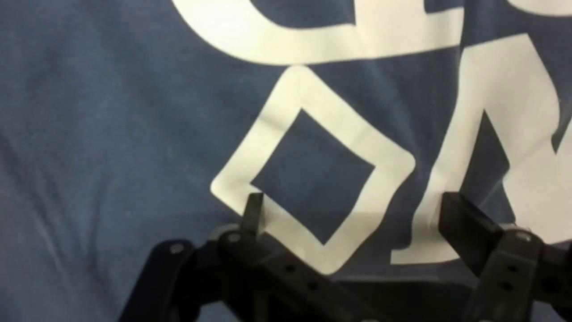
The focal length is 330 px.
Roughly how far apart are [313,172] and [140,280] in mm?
88

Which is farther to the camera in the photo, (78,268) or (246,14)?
(78,268)

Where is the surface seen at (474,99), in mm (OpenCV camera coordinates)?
(82, -27, 144)

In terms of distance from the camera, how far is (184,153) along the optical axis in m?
0.156

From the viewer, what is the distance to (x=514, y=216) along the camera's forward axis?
0.159m

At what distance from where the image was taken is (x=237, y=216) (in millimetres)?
164

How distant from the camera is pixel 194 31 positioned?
14.1 centimetres

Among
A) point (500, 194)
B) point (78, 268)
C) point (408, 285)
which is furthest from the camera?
point (78, 268)

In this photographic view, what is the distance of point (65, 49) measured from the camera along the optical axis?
14.6cm

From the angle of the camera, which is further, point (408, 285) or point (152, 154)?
point (152, 154)

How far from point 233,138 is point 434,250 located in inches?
4.53

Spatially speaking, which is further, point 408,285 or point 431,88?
point 431,88

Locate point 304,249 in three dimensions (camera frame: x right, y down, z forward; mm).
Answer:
(9, 45, 168)

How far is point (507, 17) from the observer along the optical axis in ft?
0.440

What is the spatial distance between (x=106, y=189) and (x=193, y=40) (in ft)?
0.279

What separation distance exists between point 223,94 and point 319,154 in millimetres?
52

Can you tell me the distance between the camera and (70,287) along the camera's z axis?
18.3 centimetres

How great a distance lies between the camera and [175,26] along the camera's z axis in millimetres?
141

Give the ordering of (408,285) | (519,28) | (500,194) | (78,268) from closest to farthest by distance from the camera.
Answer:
1. (408,285)
2. (519,28)
3. (500,194)
4. (78,268)

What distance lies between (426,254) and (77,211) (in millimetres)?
180

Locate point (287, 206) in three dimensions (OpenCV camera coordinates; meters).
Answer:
(0.000, 0.022, 0.162)

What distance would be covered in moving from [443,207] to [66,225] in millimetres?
190

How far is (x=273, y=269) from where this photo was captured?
9.1cm
